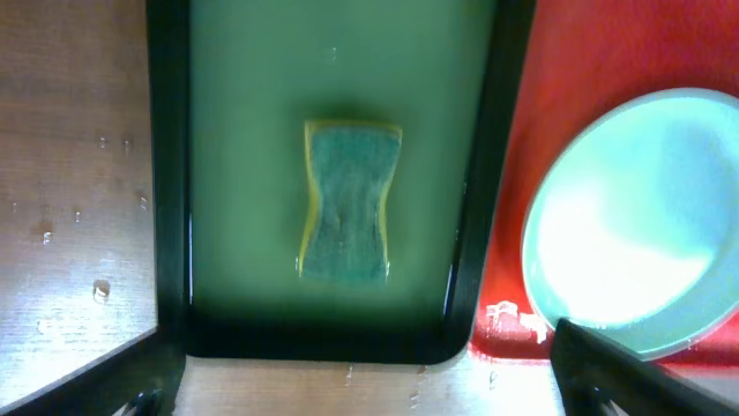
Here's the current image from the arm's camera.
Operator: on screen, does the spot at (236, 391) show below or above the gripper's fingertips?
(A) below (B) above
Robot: (A) below
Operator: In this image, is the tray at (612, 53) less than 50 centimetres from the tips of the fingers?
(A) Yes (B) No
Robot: (A) Yes
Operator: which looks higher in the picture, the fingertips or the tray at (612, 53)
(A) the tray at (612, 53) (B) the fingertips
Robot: (A) the tray at (612, 53)
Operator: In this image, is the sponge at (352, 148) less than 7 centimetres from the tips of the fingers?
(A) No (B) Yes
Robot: (A) No
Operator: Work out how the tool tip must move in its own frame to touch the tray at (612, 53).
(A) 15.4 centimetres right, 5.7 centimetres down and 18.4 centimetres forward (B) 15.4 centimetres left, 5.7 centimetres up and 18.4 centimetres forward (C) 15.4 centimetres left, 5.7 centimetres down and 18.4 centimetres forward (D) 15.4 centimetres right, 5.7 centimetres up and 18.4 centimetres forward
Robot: (D) 15.4 centimetres right, 5.7 centimetres up and 18.4 centimetres forward
